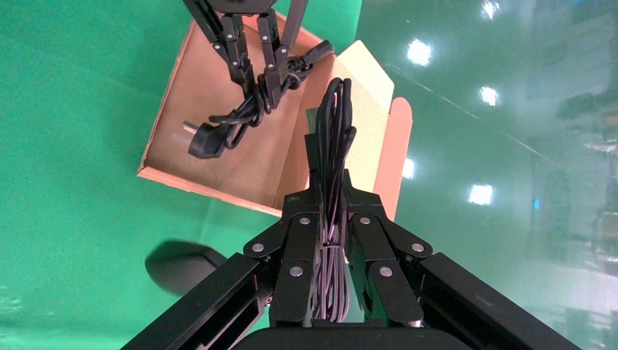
(1) Which would the camera see as farther away: the point at [346, 111] or the point at [26, 166]? Answer in JSON.
Solution: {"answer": "point at [26, 166]"}
(2) Find the box. Give the pixel, then the depth in millimeters. Answer in JSON.
Solution: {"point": [262, 160], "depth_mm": 418}
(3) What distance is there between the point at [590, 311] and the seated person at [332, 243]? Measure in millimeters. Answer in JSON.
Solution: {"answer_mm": null}
